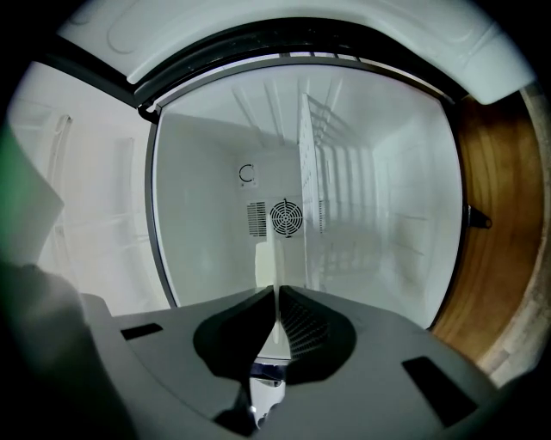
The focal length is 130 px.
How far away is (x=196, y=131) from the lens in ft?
0.67

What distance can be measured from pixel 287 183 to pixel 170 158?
262 millimetres

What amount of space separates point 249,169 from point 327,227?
26.1 centimetres

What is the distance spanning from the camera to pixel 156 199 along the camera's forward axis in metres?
0.15

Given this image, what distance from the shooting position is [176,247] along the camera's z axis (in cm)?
17.9

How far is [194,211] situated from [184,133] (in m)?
0.15

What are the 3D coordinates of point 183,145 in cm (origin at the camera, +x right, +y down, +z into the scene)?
(-16.7, -13.5, 18.6)

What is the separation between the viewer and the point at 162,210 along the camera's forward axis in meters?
0.16

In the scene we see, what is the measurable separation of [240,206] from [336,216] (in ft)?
0.84

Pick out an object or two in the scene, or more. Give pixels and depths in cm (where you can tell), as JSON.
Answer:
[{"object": "wire shelf", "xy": [308, 172]}, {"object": "round fan grille", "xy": [284, 217], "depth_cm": 34.1}]

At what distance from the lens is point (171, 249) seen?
17.1 cm

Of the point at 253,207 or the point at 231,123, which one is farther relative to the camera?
the point at 253,207

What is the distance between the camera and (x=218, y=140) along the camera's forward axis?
0.26 meters

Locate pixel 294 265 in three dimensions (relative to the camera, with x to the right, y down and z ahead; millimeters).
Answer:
(51, 124, 346)

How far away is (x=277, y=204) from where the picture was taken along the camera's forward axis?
1.122 feet

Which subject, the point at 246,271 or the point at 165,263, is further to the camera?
the point at 246,271

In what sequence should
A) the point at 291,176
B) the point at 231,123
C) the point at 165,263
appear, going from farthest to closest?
the point at 291,176 > the point at 231,123 > the point at 165,263

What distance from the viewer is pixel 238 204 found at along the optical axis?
0.35 m
